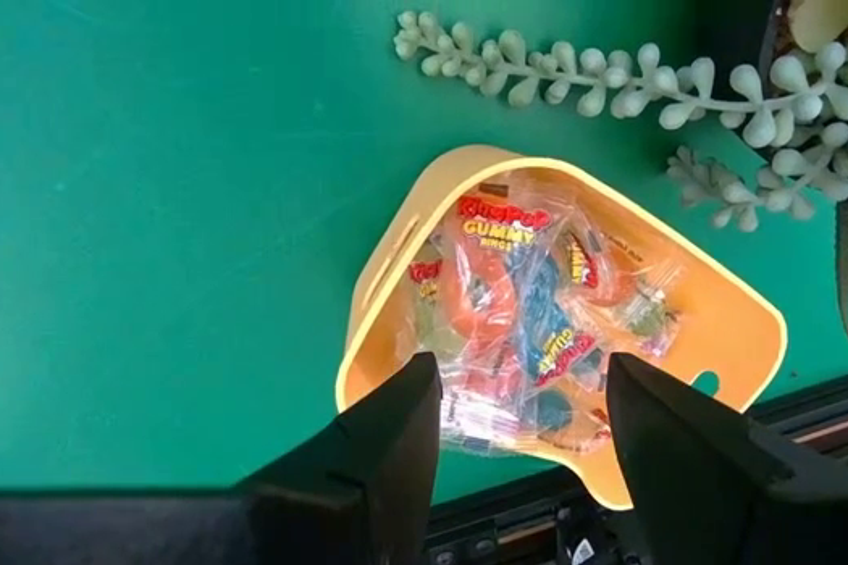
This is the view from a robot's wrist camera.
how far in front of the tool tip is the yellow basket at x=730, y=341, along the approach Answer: 3.6 in along the approach axis.
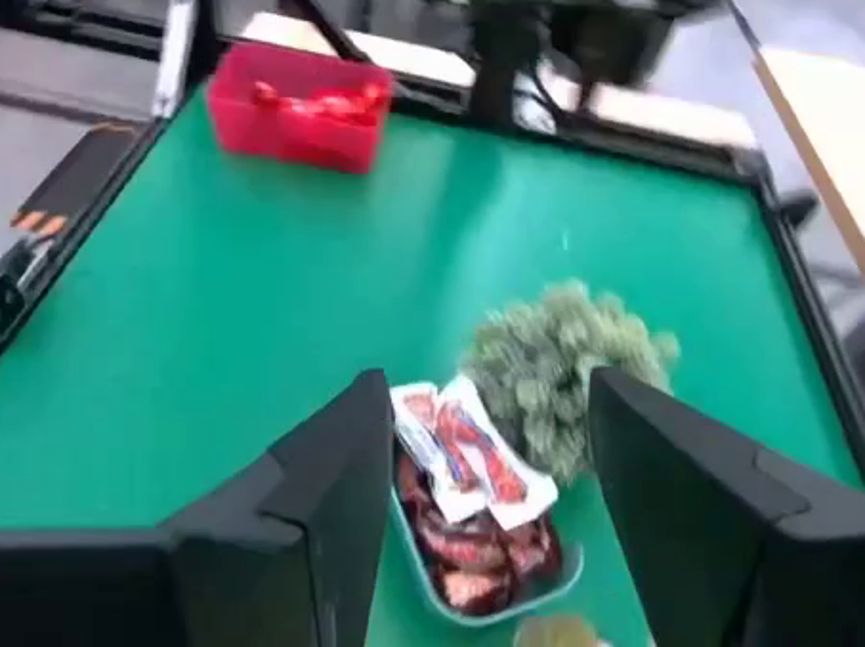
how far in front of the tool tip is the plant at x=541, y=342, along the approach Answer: 11.0 in along the approach axis.
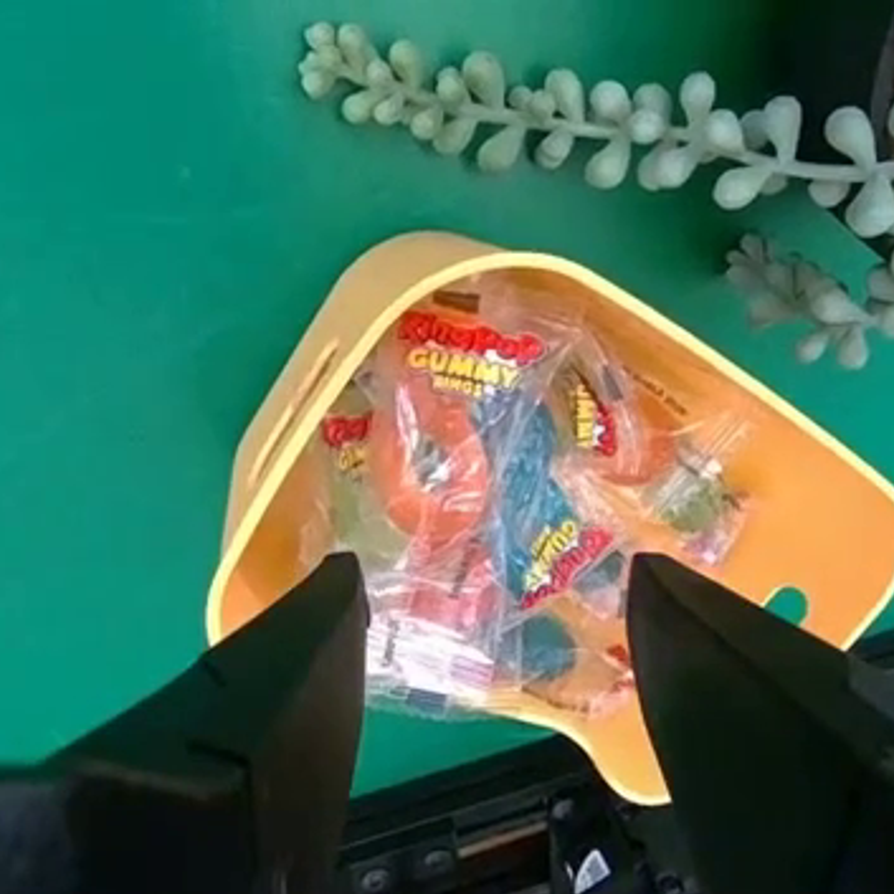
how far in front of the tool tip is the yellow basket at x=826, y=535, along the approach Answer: 3.5 in along the approach axis.
